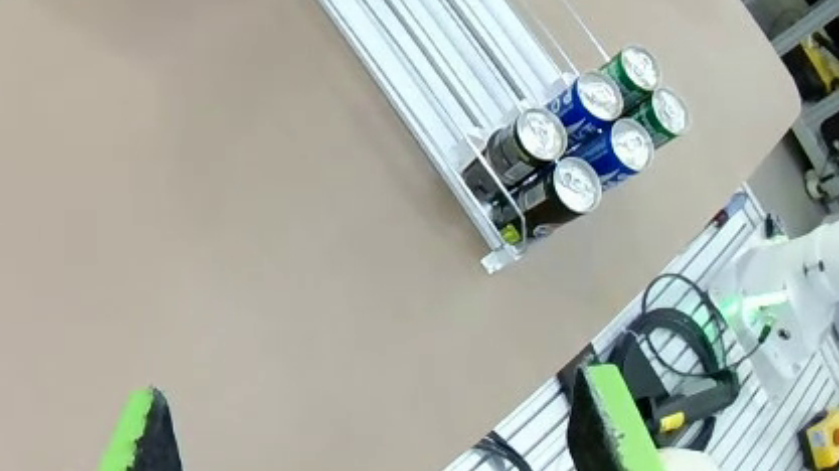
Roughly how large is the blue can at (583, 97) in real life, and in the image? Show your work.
True size ≈ 5.2 cm
Endpoints: (573, 81), (603, 129)
Apparent size = √((603 − 573)² + (129 − 81)²) = 57 px
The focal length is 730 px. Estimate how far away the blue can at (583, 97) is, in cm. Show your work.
Distance = focal length × true size ÷ apparent size = 730 × 5.2 ÷ 57 = 66.6 cm
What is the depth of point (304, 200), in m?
0.674
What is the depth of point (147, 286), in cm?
60.4
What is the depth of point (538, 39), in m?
0.834
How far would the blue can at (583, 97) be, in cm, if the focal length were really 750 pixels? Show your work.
Distance = focal length × true size ÷ apparent size = 750 × 5.2 ÷ 57 = 68.4 cm
